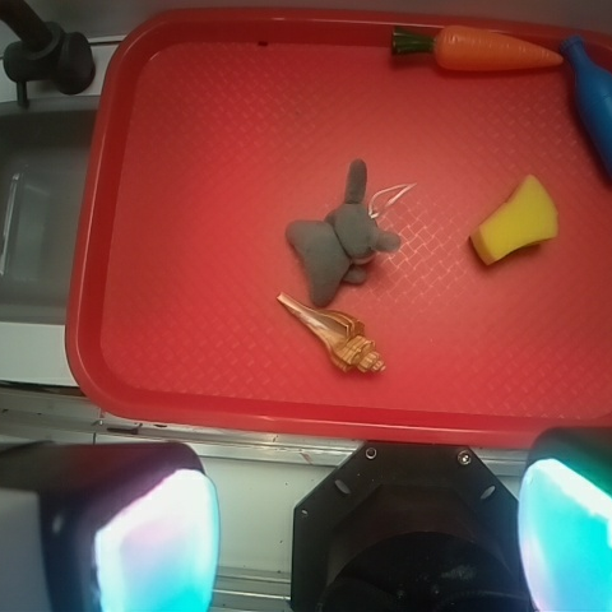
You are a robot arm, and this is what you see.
Turning the camera which way, right or left, would succeed in moving the orange carrot toward the centre of the frame? -> right
Suppose the orange carrot stays put and the blue bottle located at [608, 111] is blown toward it. Would the blue bottle located at [608, 111] drift to the right in the photo? -> no
Where should a robot be, left or right of the green sponge, to pull it away from the side edge of the picture it's nearest? -> left
If one sentence says the red tray located at [199, 142] is not left of centre and another says the red tray located at [199, 142] is not right of centre, which sentence is wrong, the first or the second? -> the first
If I put my fingers on the right side of the tan seashell, from the camera's view, are they between the tan seashell and the green sponge? -> yes
If the camera were centred on the blue bottle located at [608, 111] and should pan to centre the grey plush bunny, which pan direction would be an error, right or left? -> right
